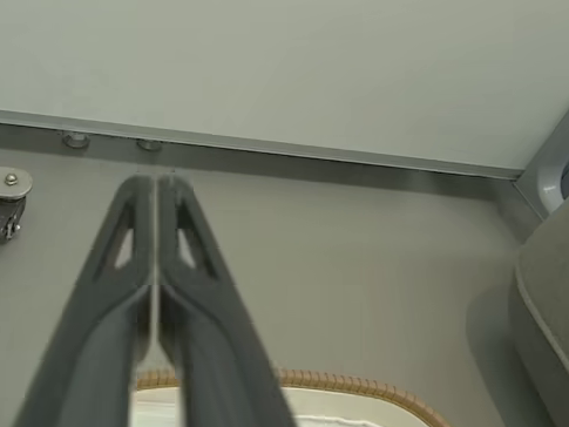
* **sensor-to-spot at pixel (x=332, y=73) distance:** 74cm
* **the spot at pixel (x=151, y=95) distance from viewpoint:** 70cm
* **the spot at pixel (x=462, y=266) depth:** 87cm
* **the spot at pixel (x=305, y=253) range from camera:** 78cm
